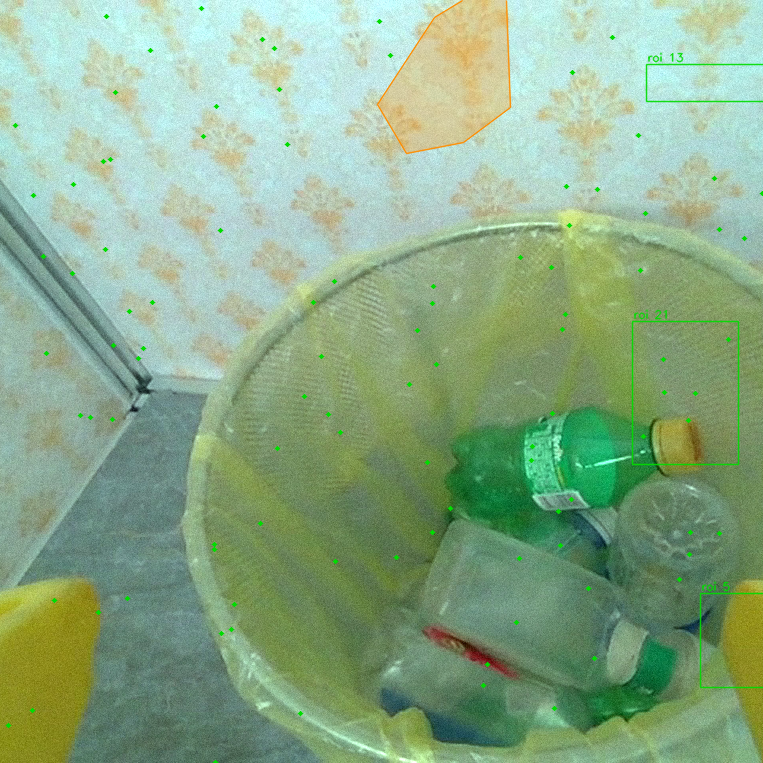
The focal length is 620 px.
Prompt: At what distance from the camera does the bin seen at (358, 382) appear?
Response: 363 mm.

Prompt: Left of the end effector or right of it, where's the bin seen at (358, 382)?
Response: Left.

